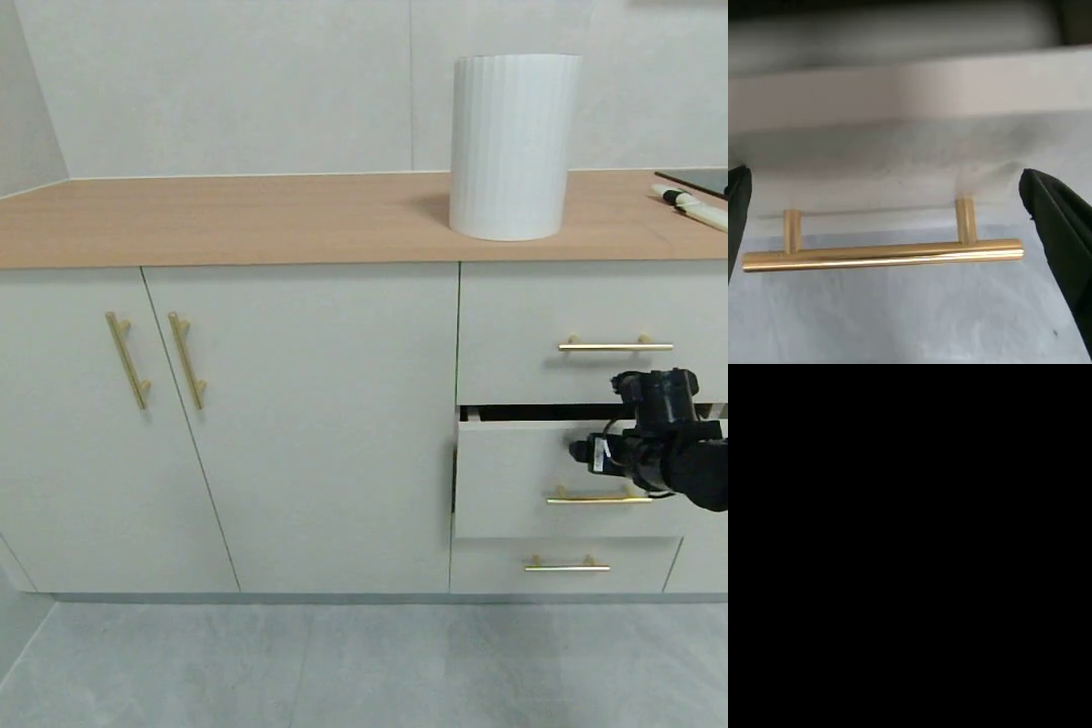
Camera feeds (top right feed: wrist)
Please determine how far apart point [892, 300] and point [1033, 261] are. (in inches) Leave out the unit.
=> 9.7
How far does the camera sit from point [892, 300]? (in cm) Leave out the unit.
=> 61.3
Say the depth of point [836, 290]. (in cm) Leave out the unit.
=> 62.2
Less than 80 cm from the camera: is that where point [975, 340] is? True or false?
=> true
